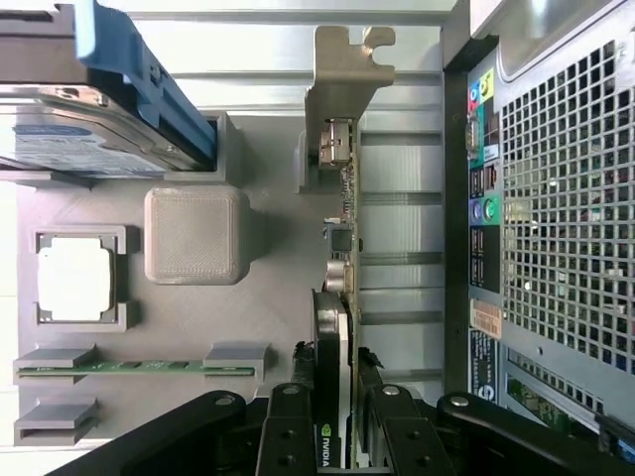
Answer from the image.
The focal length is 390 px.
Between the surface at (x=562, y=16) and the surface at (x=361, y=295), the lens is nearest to the surface at (x=562, y=16).
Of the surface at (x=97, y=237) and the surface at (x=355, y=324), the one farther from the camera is the surface at (x=97, y=237).
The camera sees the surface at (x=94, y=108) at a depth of 0.113 metres.
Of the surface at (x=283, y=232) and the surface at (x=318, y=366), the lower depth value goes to the surface at (x=318, y=366).
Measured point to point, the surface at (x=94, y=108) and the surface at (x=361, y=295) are 0.192 metres apart.
